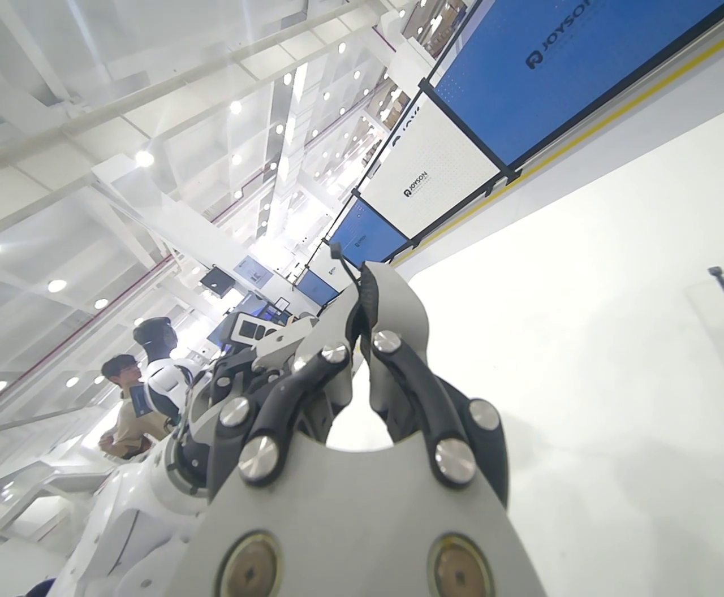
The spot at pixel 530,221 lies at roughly 44.0 centimeters from the camera.
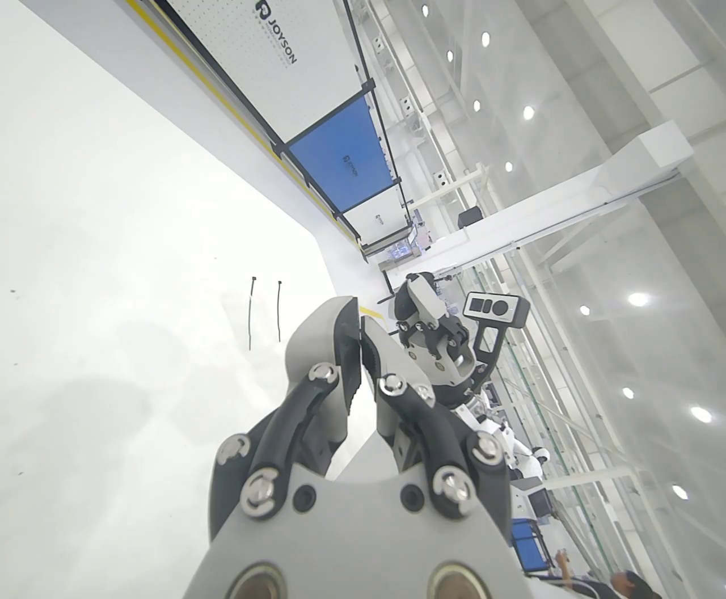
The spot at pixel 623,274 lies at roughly 257.3 centimeters from the camera.
